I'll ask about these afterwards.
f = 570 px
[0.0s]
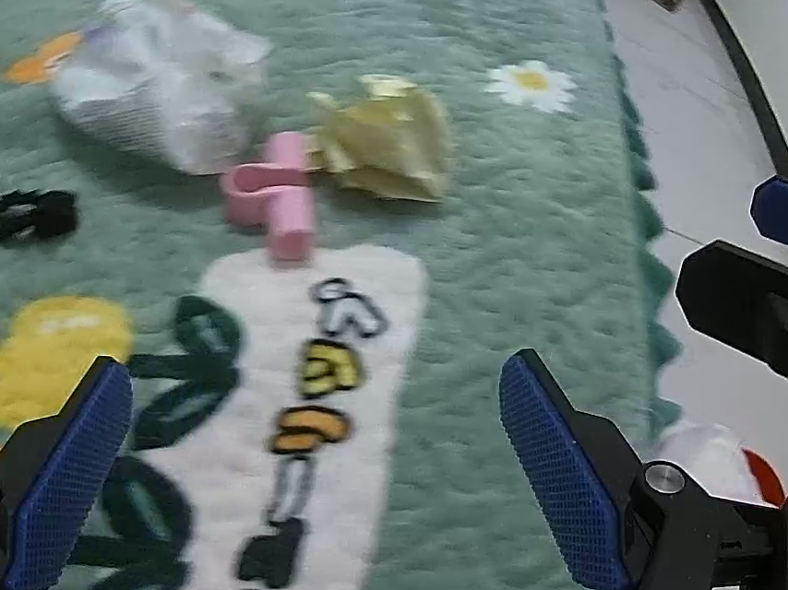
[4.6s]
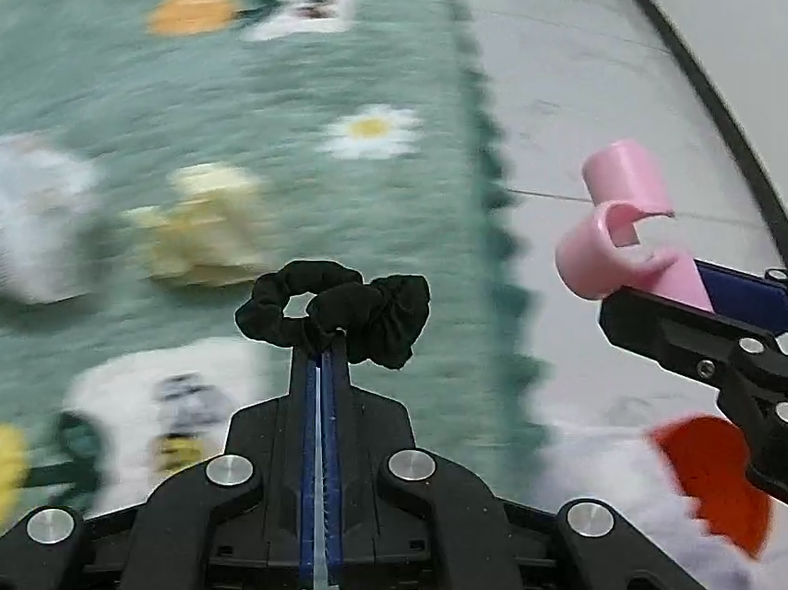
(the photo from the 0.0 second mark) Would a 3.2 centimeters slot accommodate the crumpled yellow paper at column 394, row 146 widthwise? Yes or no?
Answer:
no
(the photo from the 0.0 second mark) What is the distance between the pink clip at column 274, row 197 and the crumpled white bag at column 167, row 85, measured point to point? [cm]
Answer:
roughly 7.9 centimeters
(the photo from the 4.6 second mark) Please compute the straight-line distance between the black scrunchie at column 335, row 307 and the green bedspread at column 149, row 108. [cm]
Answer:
roughly 36.3 centimeters
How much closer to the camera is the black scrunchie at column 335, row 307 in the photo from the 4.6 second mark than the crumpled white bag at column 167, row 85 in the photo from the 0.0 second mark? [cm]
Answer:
15.8 centimeters
